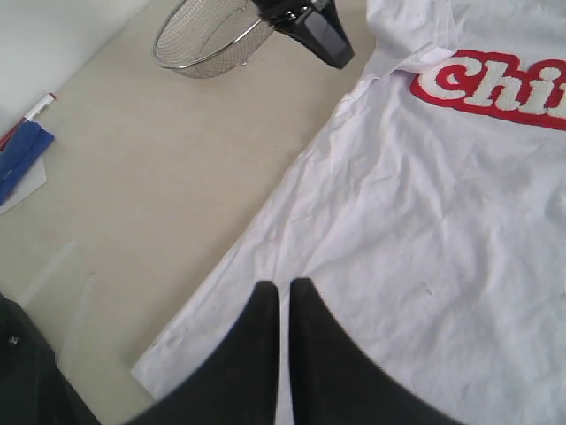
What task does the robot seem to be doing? Folding a shirt
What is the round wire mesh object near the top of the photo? It looks like a mesh strainer basket with a black handle.
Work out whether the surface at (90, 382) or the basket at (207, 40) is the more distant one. basket at (207, 40)
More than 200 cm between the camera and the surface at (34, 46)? no
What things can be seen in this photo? White shirt, mesh strainer, marker, blue object, table, black gripper
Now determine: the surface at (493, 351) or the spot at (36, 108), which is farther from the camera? spot at (36, 108)
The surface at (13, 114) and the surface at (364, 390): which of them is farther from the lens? surface at (13, 114)
